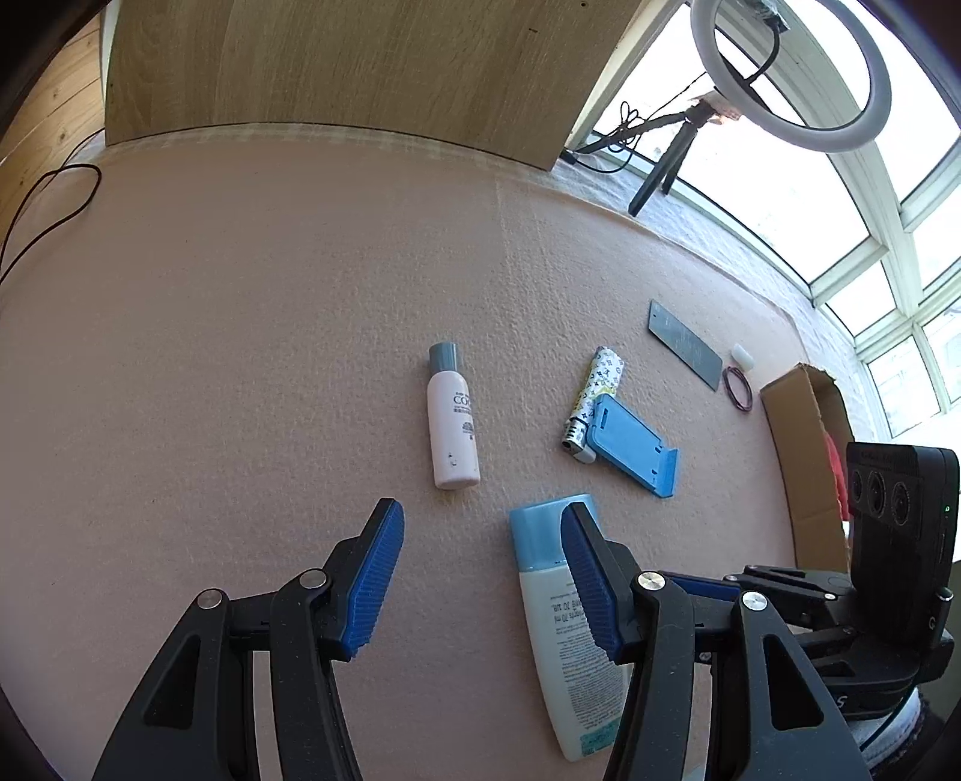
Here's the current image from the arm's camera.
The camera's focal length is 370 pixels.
The cardboard box @ (x=799, y=413) stays put; to reach it, must the white bottle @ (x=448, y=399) move farther from the camera or closer to it?
1. closer
2. farther

2.

Which horizontal direction does the white bottle take toward the cardboard box @ (x=799, y=413) in this image, right or left?
1. left
2. right

2.

in the frame, does the blue case @ (x=618, y=435) sit left or right of the white bottle?
1. left
2. right

2.

